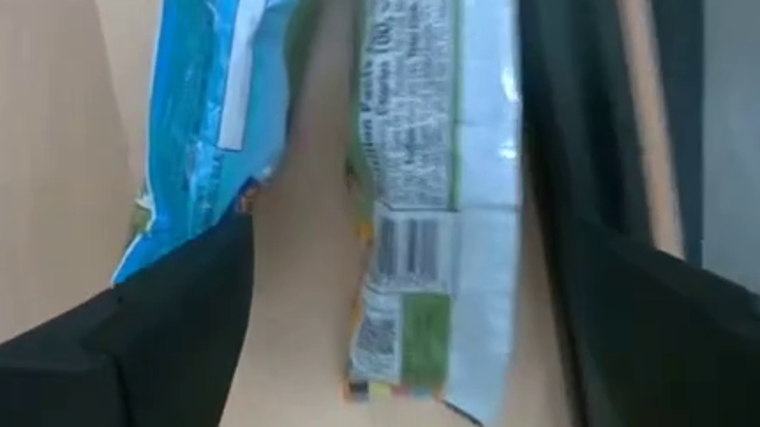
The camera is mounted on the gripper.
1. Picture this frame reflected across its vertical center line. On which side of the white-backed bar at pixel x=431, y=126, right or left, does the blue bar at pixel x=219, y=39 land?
right
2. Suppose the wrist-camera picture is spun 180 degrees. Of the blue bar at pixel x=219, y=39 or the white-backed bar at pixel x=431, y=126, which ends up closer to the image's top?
the white-backed bar
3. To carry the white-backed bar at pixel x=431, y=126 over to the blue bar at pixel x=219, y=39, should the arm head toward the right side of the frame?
no
